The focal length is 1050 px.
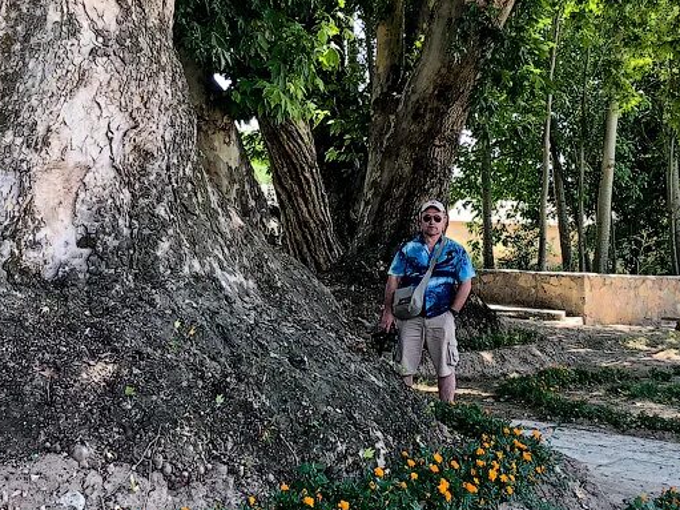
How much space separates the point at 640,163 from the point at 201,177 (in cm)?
2205

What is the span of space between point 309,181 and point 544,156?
986cm

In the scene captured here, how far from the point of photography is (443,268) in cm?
747

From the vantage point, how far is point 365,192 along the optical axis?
11.1 m

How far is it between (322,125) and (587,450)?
616cm

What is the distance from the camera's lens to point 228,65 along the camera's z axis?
860 cm

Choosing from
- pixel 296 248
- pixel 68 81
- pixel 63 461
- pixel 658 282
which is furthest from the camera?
pixel 658 282

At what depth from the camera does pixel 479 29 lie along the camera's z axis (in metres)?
10.00

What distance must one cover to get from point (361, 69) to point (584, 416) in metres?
6.78

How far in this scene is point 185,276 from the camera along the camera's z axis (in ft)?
15.6

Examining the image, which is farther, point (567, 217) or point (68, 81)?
point (567, 217)

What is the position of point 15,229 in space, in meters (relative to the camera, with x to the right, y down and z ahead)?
(-1.35, -0.11, 4.38)

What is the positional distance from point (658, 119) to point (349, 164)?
1241 centimetres

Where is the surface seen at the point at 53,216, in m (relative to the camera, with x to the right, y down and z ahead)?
(-1.22, -0.17, 4.47)

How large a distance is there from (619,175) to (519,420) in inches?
631

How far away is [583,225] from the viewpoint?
22.9m

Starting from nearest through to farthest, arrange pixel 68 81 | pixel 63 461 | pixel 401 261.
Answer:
pixel 63 461 < pixel 68 81 < pixel 401 261

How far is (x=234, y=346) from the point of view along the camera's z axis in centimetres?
466

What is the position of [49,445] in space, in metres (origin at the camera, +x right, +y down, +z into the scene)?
(-1.07, 0.69, 3.95)

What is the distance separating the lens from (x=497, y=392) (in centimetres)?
1003

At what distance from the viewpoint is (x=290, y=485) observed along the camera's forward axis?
4.39 meters

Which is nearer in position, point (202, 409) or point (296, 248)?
point (202, 409)

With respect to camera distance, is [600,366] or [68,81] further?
[600,366]
